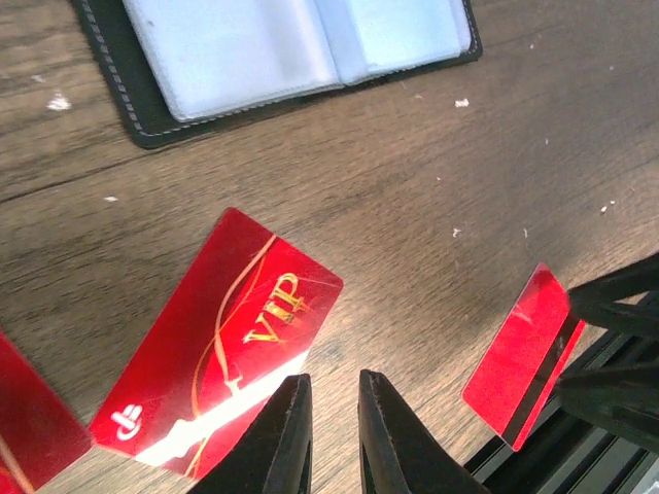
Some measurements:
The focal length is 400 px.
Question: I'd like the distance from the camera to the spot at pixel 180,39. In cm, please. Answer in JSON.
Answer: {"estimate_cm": 12}

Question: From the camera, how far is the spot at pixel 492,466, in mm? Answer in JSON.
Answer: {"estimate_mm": 201}

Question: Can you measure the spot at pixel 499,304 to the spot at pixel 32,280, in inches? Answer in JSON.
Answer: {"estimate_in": 8}

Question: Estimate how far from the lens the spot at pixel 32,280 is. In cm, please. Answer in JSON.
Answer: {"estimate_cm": 11}

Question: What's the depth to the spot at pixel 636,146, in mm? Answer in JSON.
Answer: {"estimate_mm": 254}

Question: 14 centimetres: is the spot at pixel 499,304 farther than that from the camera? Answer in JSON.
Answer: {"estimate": true}

